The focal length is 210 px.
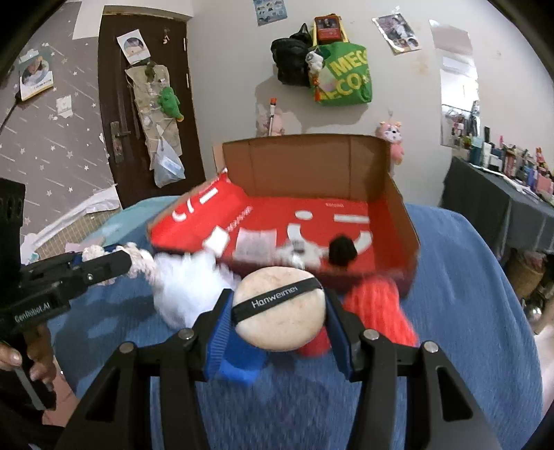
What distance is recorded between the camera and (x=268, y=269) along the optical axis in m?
0.124

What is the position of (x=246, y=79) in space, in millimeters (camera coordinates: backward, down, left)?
(-1102, -1064, 208)

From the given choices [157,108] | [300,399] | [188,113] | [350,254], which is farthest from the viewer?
[188,113]

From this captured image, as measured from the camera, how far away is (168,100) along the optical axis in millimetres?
1008

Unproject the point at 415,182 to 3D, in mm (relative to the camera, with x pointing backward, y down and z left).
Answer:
(-1076, -358, -856)

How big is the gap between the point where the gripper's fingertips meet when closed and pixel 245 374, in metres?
0.082

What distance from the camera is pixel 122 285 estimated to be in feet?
0.832

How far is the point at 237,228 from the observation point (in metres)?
0.360

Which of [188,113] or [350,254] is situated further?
[188,113]

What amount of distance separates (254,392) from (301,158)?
0.391 meters

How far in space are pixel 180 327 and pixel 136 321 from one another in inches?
3.06

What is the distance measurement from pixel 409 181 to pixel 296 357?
4.299 ft

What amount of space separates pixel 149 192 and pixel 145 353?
139.1 centimetres

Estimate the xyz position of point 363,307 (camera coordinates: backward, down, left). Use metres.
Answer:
(-0.143, 0.050, -0.064)

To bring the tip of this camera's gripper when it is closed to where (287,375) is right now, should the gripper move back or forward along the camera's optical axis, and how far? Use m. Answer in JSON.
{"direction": "forward", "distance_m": 0.020}

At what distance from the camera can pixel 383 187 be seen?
0.365 m

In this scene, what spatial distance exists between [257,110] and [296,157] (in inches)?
42.43

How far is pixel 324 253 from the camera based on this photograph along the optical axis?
10.97 inches

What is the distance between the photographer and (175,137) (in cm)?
122.6

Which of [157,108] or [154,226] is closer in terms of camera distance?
[154,226]

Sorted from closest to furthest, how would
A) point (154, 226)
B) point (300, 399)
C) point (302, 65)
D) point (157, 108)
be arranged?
point (300, 399) → point (154, 226) → point (302, 65) → point (157, 108)

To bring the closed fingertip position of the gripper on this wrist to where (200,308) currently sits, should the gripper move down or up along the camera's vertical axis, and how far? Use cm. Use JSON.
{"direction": "down", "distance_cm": 2.5}

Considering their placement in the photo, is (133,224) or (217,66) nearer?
(133,224)

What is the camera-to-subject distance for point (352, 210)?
1.237 feet

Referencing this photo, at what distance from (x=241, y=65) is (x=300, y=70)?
492mm

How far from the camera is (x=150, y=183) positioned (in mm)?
1160

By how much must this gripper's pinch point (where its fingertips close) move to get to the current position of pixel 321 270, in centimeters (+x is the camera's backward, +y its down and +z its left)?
(-6.6, -0.8, -4.0)
